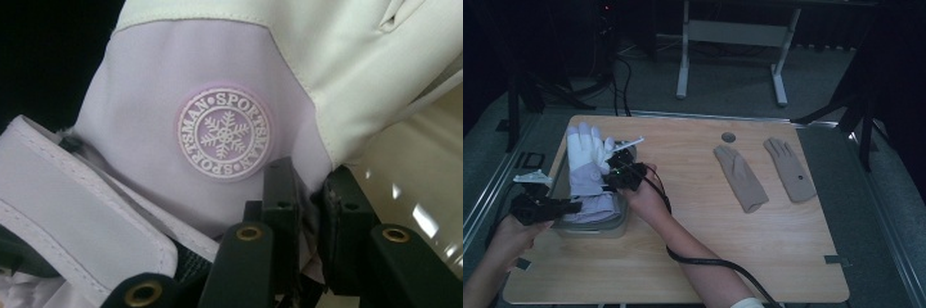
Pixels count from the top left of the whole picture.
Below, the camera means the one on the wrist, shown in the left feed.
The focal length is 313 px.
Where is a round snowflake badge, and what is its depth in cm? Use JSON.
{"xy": [225, 133], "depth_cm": 9.3}
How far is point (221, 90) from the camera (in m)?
0.089
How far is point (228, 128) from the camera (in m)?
0.093
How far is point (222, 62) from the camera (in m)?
0.089
